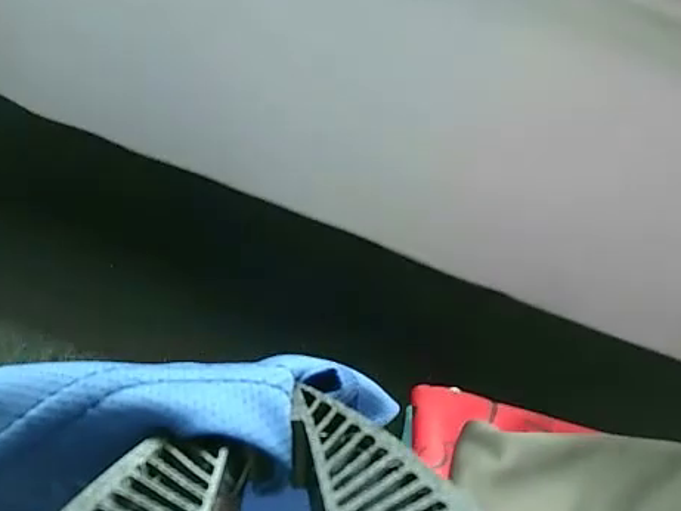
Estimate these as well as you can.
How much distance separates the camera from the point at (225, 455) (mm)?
109 mm.

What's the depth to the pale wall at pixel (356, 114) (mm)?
466 mm.

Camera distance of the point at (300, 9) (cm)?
42.6 cm.

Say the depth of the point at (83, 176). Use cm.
51.4 cm.

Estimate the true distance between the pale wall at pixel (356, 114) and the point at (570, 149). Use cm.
14.1 cm.

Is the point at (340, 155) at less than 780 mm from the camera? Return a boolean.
True

